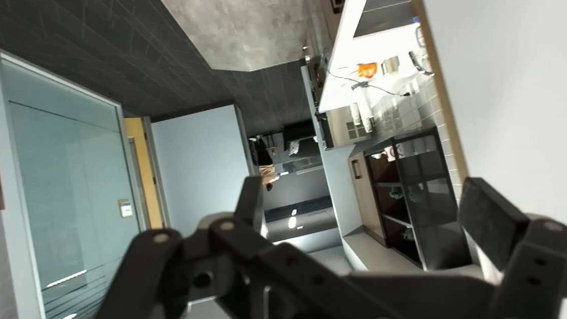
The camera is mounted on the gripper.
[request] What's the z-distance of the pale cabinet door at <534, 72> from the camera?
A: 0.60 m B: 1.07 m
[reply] A: 0.60 m
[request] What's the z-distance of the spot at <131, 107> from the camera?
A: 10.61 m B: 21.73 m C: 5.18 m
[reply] C: 5.18 m
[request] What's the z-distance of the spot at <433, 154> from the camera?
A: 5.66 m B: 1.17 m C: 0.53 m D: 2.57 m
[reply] D: 2.57 m
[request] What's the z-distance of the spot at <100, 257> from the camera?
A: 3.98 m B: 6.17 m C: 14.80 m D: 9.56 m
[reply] A: 3.98 m
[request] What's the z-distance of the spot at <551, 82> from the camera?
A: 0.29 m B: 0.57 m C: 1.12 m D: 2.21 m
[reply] B: 0.57 m
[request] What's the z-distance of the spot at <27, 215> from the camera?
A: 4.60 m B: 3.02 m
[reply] B: 3.02 m
